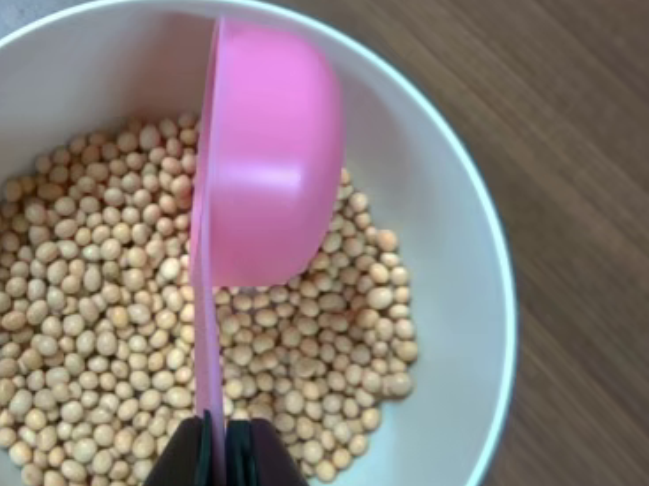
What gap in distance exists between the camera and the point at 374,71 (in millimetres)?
169

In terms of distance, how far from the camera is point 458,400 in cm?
16.4

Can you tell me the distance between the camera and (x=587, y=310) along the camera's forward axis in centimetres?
28.4

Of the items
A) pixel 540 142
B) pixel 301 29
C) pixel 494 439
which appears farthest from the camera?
pixel 540 142

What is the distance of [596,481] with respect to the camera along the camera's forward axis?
0.264m

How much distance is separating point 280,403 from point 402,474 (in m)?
0.042

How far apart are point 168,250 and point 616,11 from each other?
0.286 m

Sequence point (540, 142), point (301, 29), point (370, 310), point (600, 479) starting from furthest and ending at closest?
point (540, 142), point (600, 479), point (370, 310), point (301, 29)

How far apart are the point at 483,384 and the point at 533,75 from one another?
20.7cm

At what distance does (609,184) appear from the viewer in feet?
1.001

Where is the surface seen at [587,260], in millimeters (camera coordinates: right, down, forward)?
(121, 8, 291)

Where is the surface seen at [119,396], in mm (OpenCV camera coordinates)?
(-64, 48, 172)

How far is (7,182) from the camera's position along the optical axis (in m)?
0.170

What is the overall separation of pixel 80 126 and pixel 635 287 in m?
0.258

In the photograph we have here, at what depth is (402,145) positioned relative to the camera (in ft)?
0.579

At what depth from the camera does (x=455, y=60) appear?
30.3 cm

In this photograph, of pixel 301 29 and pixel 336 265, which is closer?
pixel 301 29

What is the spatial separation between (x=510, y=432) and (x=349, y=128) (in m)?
0.155

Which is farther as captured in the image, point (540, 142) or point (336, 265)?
point (540, 142)

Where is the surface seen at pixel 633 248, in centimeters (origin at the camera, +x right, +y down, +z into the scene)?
(14.4, 0.2, 29.9)

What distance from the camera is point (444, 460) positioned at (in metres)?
0.155

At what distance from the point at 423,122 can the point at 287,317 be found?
7.6 centimetres

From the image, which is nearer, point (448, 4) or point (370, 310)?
point (370, 310)
